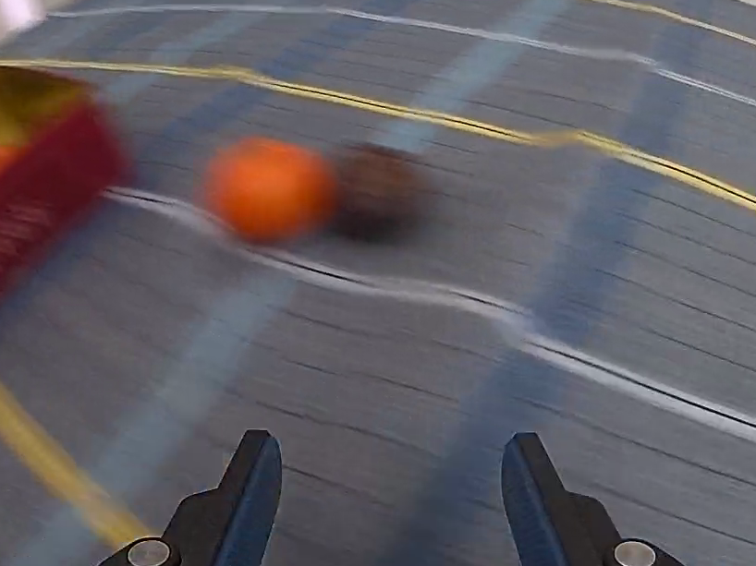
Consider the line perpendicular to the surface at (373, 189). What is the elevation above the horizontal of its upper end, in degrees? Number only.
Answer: 67
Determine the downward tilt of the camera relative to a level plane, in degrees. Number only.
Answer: 47
